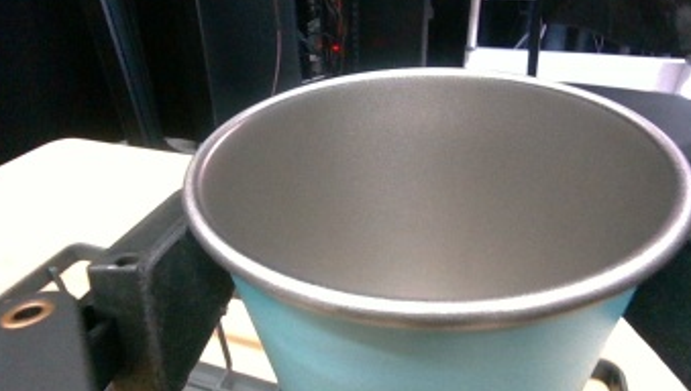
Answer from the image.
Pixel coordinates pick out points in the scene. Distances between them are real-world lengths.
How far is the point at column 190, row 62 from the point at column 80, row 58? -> 0.32 metres
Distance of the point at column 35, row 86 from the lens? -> 1.24 metres
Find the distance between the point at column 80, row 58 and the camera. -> 1.33 metres
